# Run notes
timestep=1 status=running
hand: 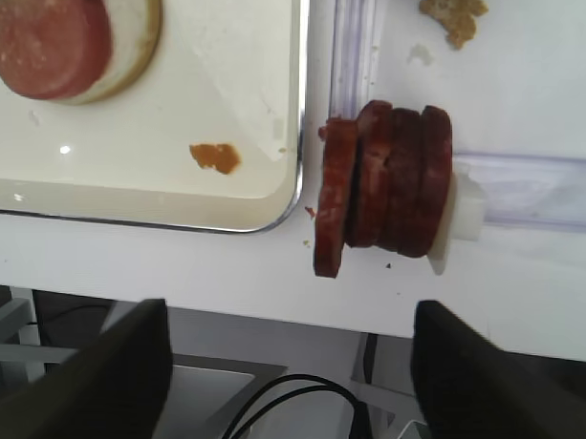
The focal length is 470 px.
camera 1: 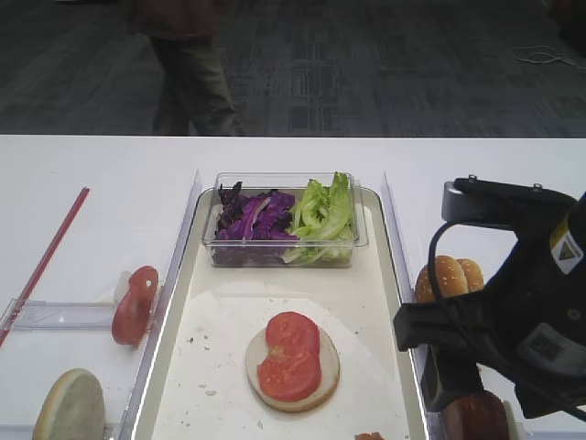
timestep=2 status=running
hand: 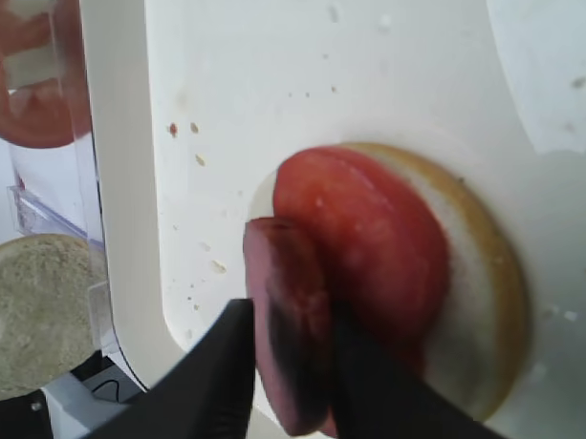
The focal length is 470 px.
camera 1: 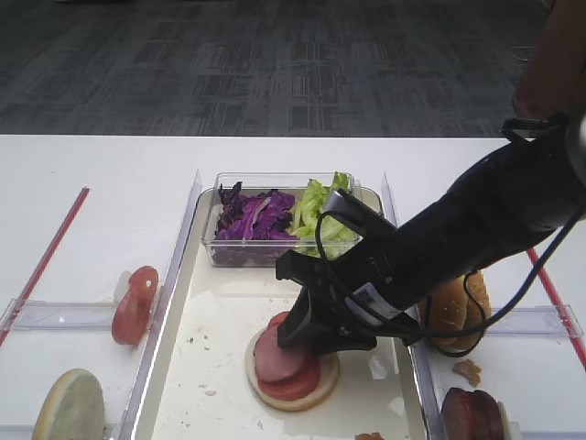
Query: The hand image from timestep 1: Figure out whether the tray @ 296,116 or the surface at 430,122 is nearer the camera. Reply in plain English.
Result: In the depth comparison of the surface at 430,122 and the tray @ 296,116, the closer one is the surface at 430,122.
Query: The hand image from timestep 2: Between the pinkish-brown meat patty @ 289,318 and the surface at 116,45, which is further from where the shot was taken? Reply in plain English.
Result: For the surface at 116,45 versus the pinkish-brown meat patty @ 289,318, the deeper object is the surface at 116,45.
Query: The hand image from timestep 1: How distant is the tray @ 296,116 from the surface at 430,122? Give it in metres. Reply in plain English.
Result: The vector from the surface at 430,122 to the tray @ 296,116 has a length of 0.070 metres.
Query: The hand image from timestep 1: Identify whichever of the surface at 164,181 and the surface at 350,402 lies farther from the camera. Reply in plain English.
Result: Ranking the surface at 164,181 and the surface at 350,402 by depth, the farther comes out as the surface at 350,402.
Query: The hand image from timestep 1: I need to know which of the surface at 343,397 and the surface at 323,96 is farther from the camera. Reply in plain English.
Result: Out of the surface at 343,397 and the surface at 323,96, the one further from the camera is the surface at 343,397.
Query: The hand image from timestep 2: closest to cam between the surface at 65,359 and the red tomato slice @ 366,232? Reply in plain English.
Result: From the camera's viewpoint, the closer of the surface at 65,359 and the red tomato slice @ 366,232 is the red tomato slice @ 366,232.
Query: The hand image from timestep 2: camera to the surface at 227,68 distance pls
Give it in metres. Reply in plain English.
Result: The camera is separated from the surface at 227,68 by 0.170 metres.
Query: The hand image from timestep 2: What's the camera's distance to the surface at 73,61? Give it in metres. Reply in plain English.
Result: The camera is separated from the surface at 73,61 by 0.194 metres.
